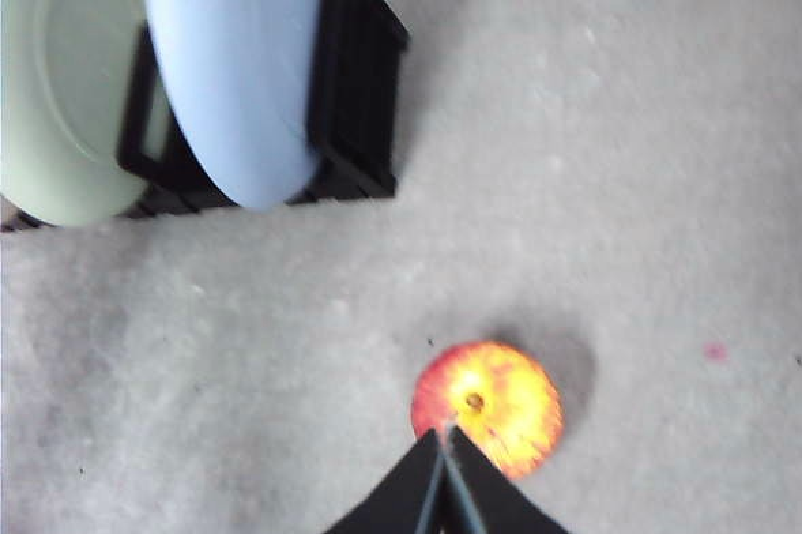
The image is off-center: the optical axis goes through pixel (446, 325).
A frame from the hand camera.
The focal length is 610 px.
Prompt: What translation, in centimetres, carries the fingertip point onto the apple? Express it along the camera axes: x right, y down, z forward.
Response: (1.8, 0.5, 16.5)

